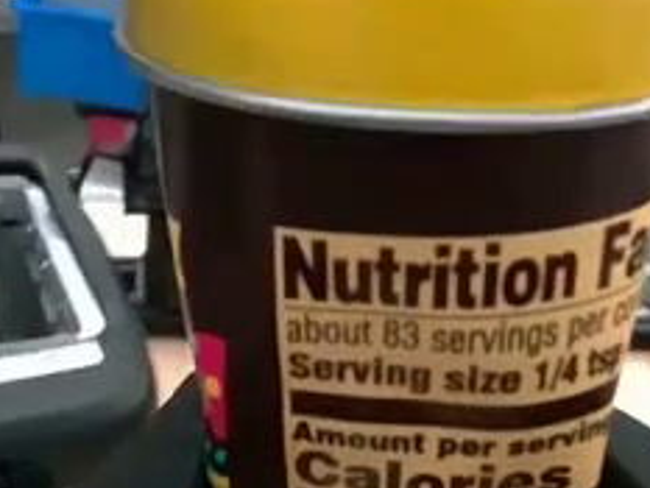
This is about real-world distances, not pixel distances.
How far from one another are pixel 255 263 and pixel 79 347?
0.263m

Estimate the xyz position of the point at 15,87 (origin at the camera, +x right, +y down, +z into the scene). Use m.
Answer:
(-0.859, -0.431, 2.497)

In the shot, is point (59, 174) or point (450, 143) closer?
point (450, 143)

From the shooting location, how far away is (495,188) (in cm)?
6.2

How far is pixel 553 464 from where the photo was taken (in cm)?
7.5

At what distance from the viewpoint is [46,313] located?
0.344m

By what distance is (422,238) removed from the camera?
0.064m

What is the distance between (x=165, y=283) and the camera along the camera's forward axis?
1.970ft

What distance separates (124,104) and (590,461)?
6.353ft

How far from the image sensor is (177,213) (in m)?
0.073

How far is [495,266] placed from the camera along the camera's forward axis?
6.5cm

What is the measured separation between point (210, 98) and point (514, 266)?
0.024m

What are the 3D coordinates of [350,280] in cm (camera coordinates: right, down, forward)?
(0.2, 0.3, 6.6)

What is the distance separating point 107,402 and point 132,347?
0.029 m

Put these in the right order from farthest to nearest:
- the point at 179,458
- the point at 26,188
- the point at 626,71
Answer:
the point at 26,188 > the point at 179,458 > the point at 626,71

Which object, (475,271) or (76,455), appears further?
(76,455)

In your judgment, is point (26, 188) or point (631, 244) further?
point (26, 188)

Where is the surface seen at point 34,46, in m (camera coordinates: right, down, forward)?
(-0.610, -0.414, 1.895)

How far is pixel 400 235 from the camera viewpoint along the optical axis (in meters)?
0.064

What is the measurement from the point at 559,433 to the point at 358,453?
0.054ft

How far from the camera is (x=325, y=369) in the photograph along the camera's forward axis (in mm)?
70

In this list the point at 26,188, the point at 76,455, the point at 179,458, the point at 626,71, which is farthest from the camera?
the point at 26,188

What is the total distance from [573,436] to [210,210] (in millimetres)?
35
